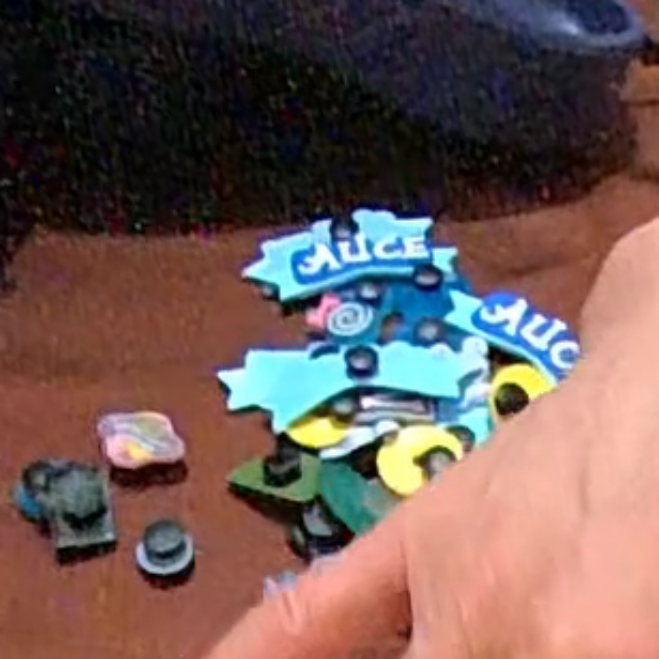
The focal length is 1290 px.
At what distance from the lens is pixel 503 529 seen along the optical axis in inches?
8.55

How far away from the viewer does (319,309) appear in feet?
1.39

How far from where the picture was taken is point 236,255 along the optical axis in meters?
0.45

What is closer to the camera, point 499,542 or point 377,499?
point 499,542

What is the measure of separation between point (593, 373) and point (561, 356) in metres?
0.17

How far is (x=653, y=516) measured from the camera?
8.28 inches

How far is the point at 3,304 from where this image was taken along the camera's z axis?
44.0cm

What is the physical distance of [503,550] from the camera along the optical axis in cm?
21.4

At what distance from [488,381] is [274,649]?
0.620ft

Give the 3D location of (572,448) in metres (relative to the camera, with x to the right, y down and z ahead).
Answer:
(0.042, 0.021, 0.222)

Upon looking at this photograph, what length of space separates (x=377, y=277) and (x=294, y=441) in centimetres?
7.1

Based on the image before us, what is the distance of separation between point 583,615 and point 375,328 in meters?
0.22

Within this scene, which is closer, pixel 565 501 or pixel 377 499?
pixel 565 501

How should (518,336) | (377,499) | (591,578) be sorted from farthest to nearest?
(518,336) > (377,499) > (591,578)

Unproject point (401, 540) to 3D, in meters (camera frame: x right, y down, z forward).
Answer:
(0.012, 0.036, 0.222)

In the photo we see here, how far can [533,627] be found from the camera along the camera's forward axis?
0.20 meters

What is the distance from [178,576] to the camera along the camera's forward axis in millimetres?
362

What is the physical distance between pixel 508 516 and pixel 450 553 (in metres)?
0.01

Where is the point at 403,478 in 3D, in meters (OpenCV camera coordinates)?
(0.021, 0.043, 0.370)

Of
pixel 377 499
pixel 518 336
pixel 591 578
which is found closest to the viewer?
pixel 591 578

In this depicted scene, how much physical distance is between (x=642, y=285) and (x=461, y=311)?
17.6 cm

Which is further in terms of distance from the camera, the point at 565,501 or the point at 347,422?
the point at 347,422

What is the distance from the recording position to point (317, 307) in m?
0.42
